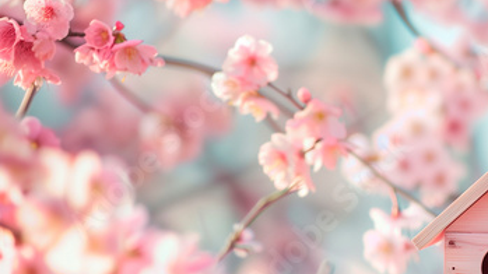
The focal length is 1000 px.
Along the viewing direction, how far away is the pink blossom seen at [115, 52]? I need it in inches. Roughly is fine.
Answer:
The camera is 28 inches from the pink blossom seen at [115, 52].
